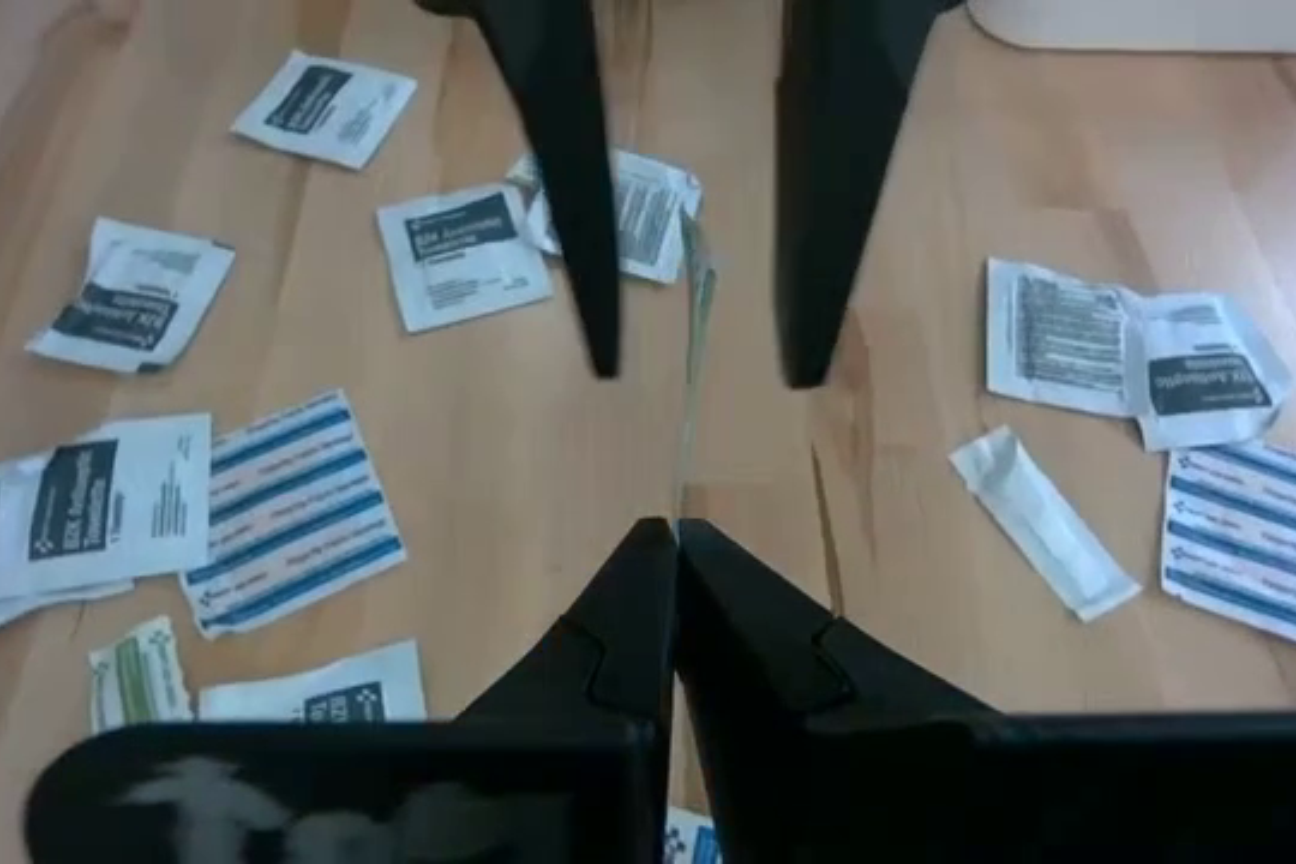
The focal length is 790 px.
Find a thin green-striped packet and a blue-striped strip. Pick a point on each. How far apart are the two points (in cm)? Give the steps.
Thin green-striped packet: pixel (135, 670), depth ≈ 20.4 cm
Blue-striped strip: pixel (1198, 584), depth ≈ 22.1 cm
Offset in the image plane ≈ 29.4 cm
Depth offset = 22.1 - 20.4 = 1.7 cm
Total distance = sqrt(offset in the image plane^2 + depth offset^2) = sqrt(29.4^2 + 1.7^2) = 29.4 cm
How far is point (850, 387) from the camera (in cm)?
25.0
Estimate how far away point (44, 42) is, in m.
0.32
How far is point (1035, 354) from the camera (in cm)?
25.6
